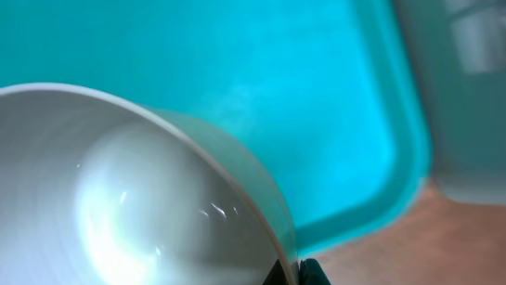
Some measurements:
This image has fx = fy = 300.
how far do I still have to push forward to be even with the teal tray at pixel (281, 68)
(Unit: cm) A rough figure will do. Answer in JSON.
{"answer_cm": 12}

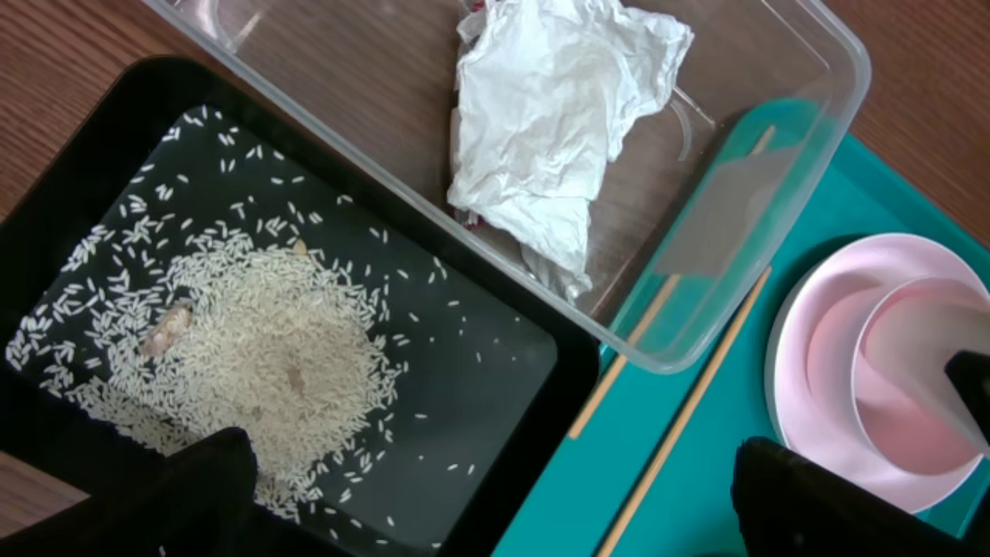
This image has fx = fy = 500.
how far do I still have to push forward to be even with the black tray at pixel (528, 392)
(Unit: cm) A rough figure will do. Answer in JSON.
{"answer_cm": 17}

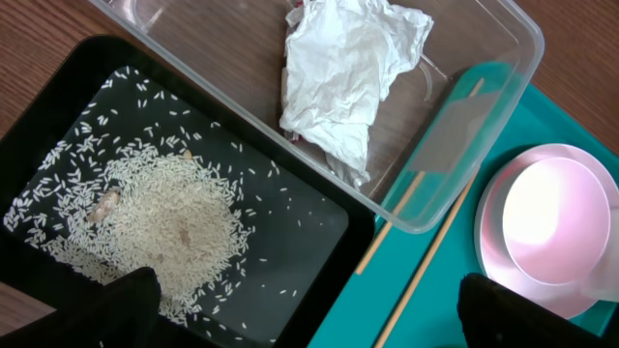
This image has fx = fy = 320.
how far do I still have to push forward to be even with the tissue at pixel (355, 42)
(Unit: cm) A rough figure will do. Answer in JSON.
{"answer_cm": 21}

